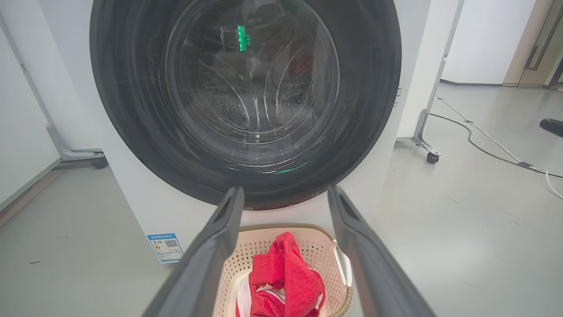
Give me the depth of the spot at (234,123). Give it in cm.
approximately 42.6 cm
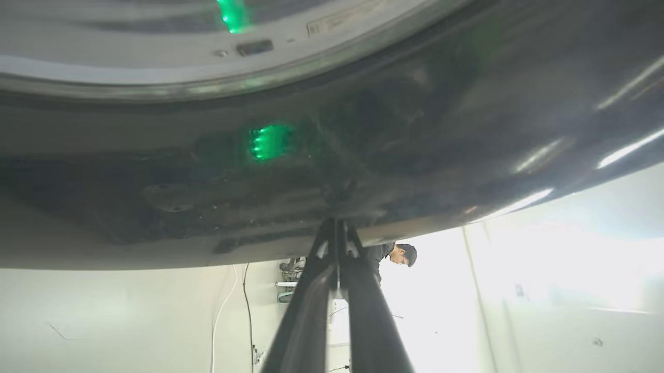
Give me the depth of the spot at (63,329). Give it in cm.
approximately 36.7 cm
